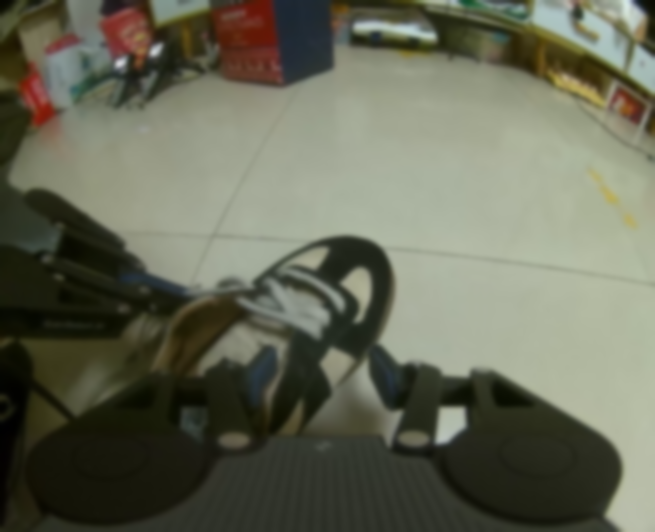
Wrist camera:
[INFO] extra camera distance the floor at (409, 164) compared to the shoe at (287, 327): 22 cm
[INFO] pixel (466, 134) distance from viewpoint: 42 cm
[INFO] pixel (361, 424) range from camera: 20 cm
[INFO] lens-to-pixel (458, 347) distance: 23 cm
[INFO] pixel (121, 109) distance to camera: 65 cm
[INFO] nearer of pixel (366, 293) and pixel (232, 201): pixel (366, 293)
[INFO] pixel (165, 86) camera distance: 70 cm
